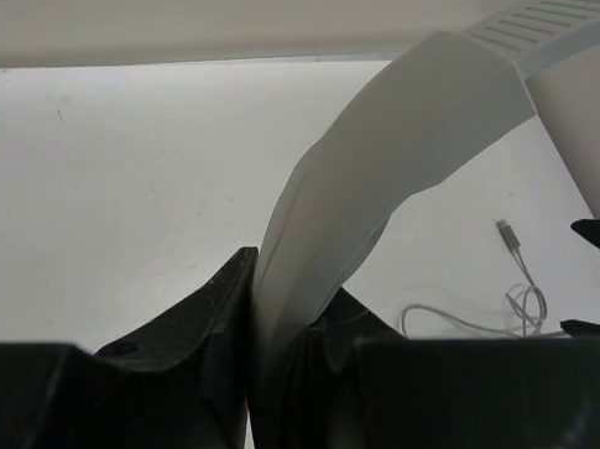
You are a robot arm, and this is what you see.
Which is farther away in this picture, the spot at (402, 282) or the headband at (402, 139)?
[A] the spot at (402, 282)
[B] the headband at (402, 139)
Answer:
A
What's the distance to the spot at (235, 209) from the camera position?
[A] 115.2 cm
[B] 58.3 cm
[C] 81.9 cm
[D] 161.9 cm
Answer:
B
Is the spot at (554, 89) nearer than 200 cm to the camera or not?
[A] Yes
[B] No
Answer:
A
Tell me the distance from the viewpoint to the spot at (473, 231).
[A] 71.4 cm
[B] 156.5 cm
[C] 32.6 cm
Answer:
A
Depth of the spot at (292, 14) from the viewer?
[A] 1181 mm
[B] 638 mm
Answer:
B
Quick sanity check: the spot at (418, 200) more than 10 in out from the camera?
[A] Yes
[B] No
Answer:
A
